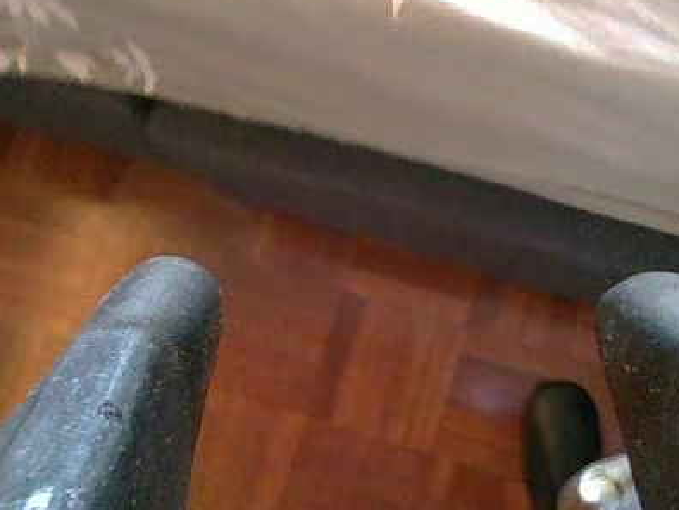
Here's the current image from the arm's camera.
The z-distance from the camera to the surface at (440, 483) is 67 centimetres.
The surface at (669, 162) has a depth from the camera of 33 centimetres.
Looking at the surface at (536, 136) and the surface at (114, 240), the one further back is the surface at (114, 240).
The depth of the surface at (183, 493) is 8 centimetres.
